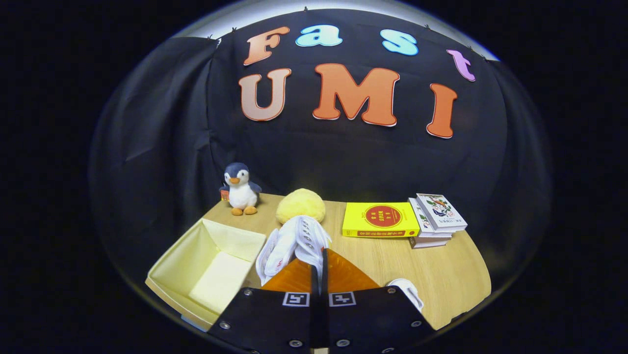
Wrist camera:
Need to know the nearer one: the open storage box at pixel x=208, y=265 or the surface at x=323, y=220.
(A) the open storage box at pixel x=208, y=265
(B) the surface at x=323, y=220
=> A
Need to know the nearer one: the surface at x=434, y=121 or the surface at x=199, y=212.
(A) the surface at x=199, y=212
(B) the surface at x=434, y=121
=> B
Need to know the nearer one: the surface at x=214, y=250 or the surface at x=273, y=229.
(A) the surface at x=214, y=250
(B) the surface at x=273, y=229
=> A
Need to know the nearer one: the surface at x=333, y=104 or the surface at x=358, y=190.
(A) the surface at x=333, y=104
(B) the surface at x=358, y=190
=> A
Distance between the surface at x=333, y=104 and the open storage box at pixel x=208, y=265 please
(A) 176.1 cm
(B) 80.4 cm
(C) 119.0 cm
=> B
